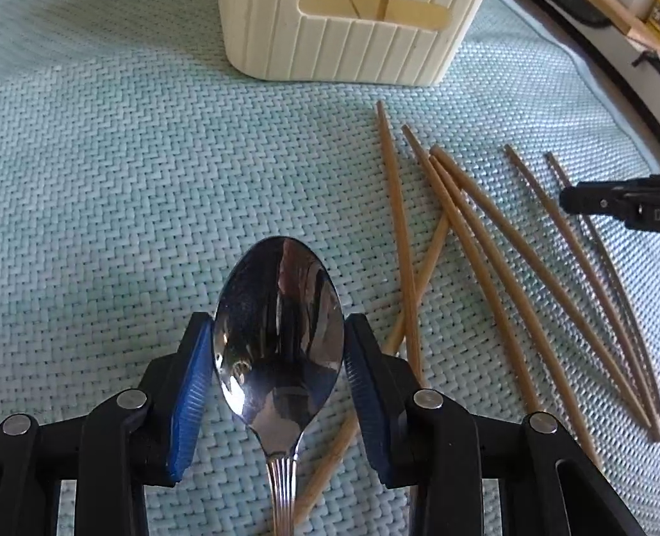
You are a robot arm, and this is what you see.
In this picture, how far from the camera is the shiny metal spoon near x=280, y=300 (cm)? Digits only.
10.8
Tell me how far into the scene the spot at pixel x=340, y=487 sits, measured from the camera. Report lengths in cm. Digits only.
13.7
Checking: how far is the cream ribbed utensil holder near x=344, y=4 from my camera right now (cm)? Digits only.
18.1
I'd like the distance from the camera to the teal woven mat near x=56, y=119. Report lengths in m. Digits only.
0.172
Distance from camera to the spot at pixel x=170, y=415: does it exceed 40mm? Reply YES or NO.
YES
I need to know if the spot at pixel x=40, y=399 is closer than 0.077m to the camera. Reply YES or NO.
NO
